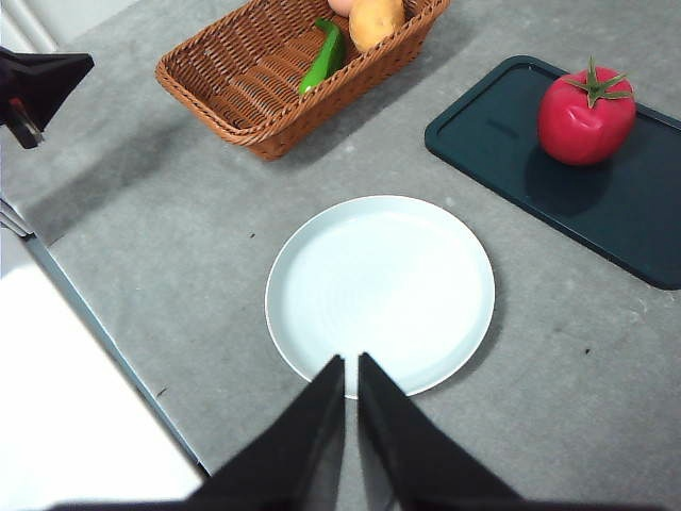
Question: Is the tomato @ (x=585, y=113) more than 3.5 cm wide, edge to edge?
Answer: Yep.

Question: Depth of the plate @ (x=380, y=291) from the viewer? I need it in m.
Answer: 0.402 m.

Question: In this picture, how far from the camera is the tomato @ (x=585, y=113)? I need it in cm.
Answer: 38.6 cm.

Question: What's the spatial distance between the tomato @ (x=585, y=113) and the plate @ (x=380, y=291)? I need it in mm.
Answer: 218 mm.

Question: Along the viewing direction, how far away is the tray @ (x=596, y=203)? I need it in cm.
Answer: 41.0 cm.

